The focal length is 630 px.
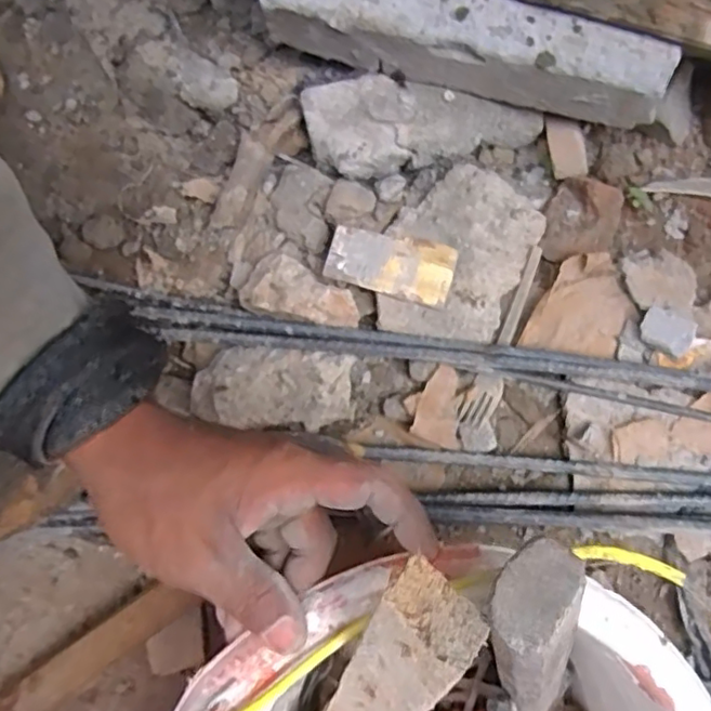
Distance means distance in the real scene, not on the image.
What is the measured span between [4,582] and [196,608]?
0.15 m

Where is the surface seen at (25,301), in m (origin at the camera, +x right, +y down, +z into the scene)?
(-0.135, -0.026, 0.287)

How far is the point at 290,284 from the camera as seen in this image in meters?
0.50

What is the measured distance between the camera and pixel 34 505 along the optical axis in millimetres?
488

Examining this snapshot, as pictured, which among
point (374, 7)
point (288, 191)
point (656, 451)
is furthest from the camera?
point (288, 191)

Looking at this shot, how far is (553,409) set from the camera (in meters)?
0.50

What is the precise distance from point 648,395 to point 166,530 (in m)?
0.37

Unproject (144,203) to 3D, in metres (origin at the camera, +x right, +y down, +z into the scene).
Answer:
(-0.173, -0.131, 0.547)

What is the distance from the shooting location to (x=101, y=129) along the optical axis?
0.54 meters

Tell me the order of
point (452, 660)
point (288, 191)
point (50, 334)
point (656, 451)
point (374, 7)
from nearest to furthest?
point (452, 660), point (50, 334), point (374, 7), point (656, 451), point (288, 191)

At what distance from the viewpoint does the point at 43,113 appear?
538 millimetres

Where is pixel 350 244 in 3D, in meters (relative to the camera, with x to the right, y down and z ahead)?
(-0.002, -0.090, 0.493)

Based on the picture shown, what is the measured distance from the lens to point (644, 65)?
410 mm

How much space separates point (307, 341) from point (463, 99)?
0.768ft

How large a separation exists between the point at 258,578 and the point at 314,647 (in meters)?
0.04

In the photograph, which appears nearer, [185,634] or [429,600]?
[429,600]

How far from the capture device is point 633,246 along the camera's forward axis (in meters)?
0.52

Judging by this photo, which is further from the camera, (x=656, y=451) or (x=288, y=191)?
(x=288, y=191)

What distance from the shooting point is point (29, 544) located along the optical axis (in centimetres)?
54.0

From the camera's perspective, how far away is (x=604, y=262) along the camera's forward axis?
497 millimetres

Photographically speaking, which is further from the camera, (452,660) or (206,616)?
(206,616)

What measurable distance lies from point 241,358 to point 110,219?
0.559 feet

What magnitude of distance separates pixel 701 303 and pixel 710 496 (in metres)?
0.16
